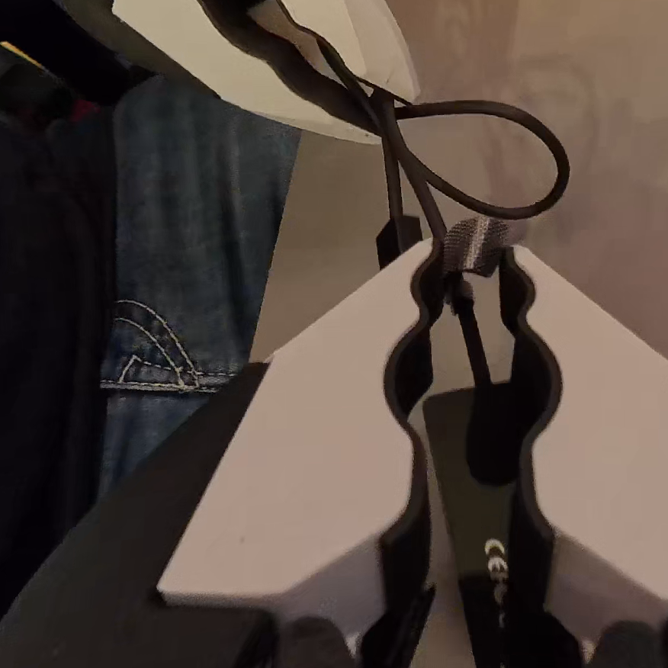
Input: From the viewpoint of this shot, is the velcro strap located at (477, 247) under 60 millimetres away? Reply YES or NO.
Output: NO.
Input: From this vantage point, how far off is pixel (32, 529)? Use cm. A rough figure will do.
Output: I'd estimate 32 centimetres.
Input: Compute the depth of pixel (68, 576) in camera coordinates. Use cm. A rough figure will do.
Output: About 7 centimetres from the camera.
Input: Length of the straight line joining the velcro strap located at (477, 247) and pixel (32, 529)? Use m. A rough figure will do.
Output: Just about 0.27 metres.
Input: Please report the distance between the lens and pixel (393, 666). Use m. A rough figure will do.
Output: That's 0.19 metres.
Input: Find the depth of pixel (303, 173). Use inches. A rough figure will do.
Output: Maybe 12 inches.
